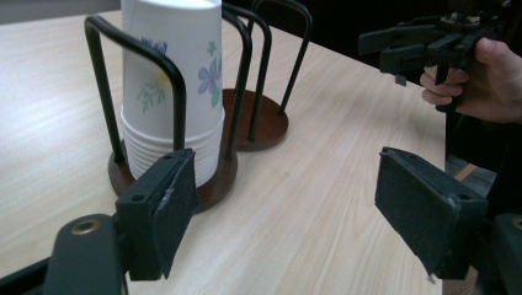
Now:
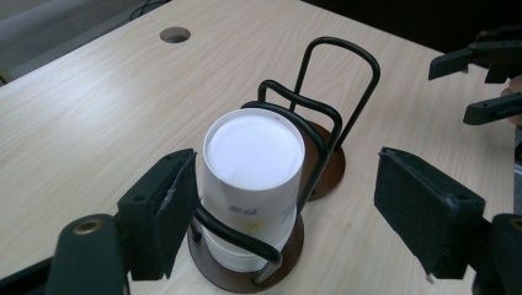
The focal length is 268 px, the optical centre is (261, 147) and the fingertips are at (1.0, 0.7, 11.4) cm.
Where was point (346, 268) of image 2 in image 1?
[279, 208]
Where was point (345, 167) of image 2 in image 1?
[287, 130]
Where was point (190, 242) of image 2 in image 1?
[110, 166]
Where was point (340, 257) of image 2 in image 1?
[273, 198]
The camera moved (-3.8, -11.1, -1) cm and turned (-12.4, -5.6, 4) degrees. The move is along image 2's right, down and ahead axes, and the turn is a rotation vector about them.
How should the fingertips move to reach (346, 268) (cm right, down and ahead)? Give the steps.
In image 1: (279, 208)
Lens distortion: small
Without the rotation = (279, 208) rotated by (12.4, 5.6, -4) degrees = (307, 147)
Shift in y = 147 - 268 = -121 px
Pixels from centre = 147 - 147 = 0 px
Depth = (focal length · move down - pixels from centre · move ahead) / shift = (268 · (-11.1) - 0 · (-1)) / (-121) = (-2974.8 - 0) / (-121) = -2974.8 / (-121) = 24.6 cm
Right of the camera ≈ 7.9 cm
Down from the camera ≈ 11.2 cm
From the fingertips = (right, down, depth) - fingertips = (7.9, 11.2, 24.6) - (1.0, 0.7, 11.4) = (6.9, 10.5, 13.2) cm
If I closed now, would that point be between the fingertips? no
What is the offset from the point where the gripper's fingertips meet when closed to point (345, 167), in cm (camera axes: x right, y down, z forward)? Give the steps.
In image 1: (287, 130)
Lens distortion: small
Without the rotation = (287, 130) rotated by (12.4, 5.6, -4) degrees = (312, 66)
Shift in y = 66 - 167 = -101 px
Pixels from centre = 66 - 147 = -81 px
Depth = (focal length · move down - pixels from centre · move ahead) / shift = (268 · (-11.1) - (-81) · (-1)) / (-101) = (-2974.8 - 81) / (-101) = -3055.8 / (-101) = 30.3 cm
Right of the camera = (x - centre x) · depth / focal length = (345 - 261) · 30.3 / 268 = 9.5 cm
Down from the camera = (y - centre y) · depth / focal length = (167 - 147) · 30.3 / 268 = 2.3 cm
From the fingertips = (right, down, depth) - fingertips = (9.5, 2.3, 30.3) - (1.0, 0.7, 11.4) = (8.5, 1.6, 18.9) cm
If I closed now, would that point be between the fingertips? no
